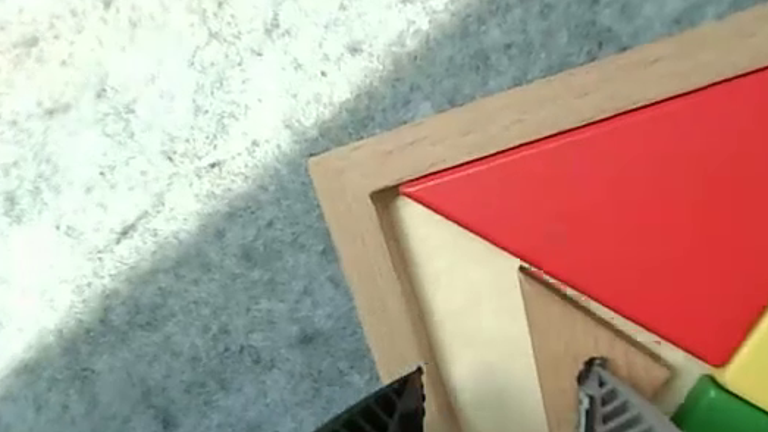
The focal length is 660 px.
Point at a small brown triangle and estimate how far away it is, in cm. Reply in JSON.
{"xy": [574, 353], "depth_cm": 12.4}
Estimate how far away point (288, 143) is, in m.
0.120
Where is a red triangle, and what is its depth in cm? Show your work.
Location: (685, 221)
Opposite edges: (659, 104), (737, 347)
Size in pixels = sqrt((737 - 659)^2 + (347 - 104)^2) = 255 px
Actual size: about 4.4 cm
Distance from the camera = focal length * actual size / size in pixels = 660 * 4.4 / 255 = 11.4 cm
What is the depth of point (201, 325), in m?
0.133
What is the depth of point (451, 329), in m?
0.127
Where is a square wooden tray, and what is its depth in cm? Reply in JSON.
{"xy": [350, 206], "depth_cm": 12.0}
